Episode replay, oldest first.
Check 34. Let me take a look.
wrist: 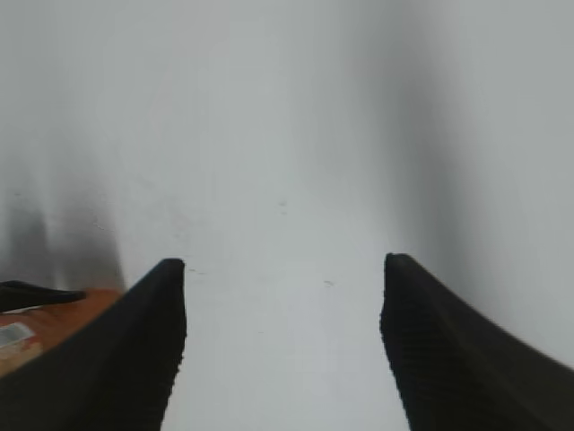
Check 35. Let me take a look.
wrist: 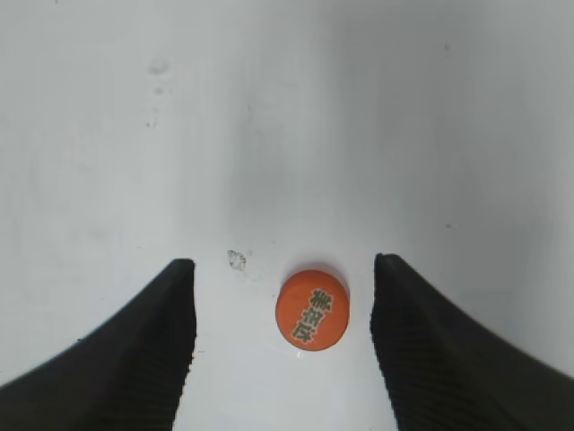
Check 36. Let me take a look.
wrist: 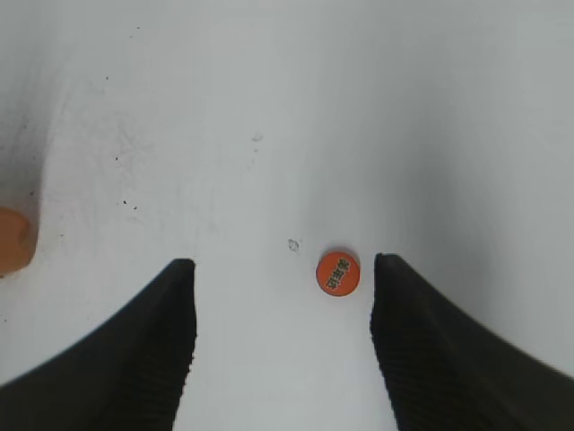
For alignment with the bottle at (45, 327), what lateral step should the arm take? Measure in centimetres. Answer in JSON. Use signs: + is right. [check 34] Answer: {"right_cm": -18.1}
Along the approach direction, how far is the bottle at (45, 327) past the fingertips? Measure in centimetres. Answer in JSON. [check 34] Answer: {"answer_cm": 17.4}
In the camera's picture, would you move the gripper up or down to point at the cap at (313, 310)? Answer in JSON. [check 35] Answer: {"answer": "down"}
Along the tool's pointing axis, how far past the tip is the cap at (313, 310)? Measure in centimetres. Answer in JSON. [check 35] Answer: {"answer_cm": 3.3}
